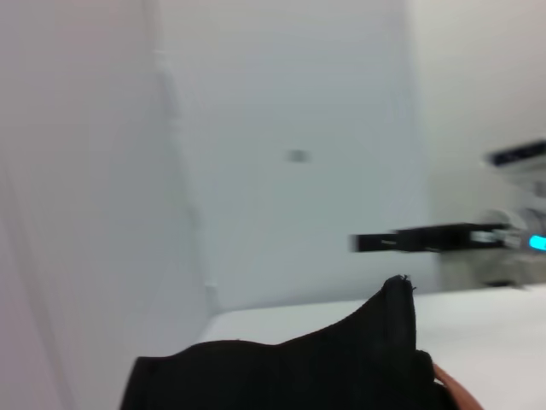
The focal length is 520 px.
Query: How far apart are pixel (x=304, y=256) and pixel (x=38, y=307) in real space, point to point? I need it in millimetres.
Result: Roughly 503 mm
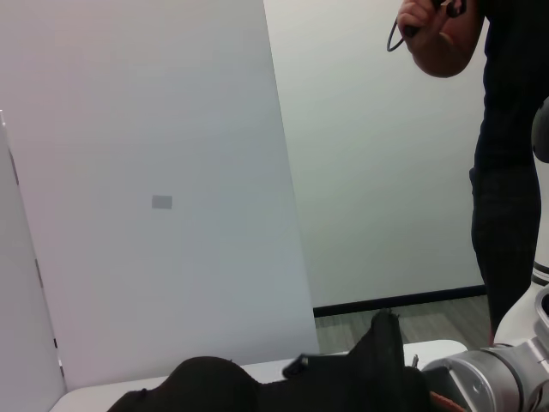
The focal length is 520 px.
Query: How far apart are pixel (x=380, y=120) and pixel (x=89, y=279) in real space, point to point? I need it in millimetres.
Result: Roughly 2121 mm
